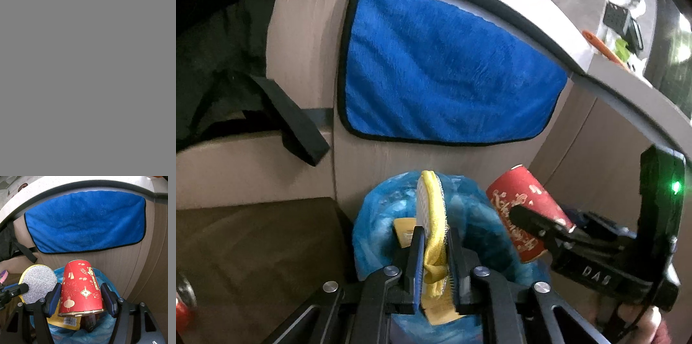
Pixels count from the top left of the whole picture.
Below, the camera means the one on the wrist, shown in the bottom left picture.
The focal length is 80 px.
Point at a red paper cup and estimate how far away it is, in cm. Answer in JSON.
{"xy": [81, 287], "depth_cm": 9.2}
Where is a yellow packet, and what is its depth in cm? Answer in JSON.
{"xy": [68, 320], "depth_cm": 16.9}
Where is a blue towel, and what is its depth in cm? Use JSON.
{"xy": [86, 223], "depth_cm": 18.0}
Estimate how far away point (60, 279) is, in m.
0.27
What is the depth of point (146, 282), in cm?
24.1
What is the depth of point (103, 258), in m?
0.26
